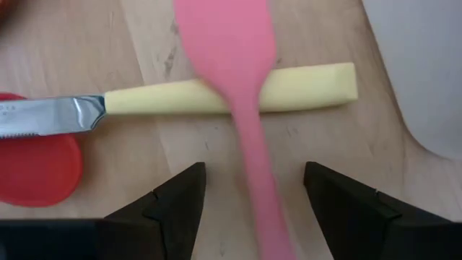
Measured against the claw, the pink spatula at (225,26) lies left.
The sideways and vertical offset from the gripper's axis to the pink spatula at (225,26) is 13mm left and 62mm up.
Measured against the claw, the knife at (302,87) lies right.
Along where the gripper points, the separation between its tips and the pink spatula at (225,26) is 5mm.
